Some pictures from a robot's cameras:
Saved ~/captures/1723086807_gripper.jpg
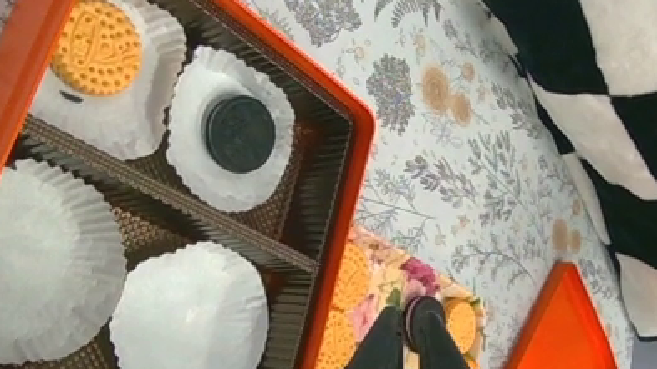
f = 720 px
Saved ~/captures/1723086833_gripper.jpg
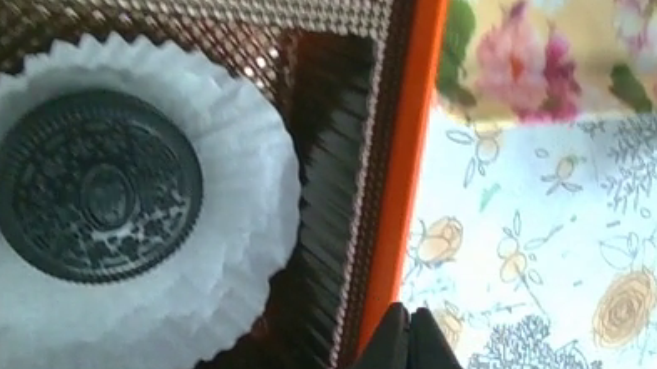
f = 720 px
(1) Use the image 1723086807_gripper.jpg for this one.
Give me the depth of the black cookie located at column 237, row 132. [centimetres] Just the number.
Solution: 43.0
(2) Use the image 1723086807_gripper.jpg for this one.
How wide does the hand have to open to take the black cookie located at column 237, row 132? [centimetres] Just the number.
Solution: 4.4
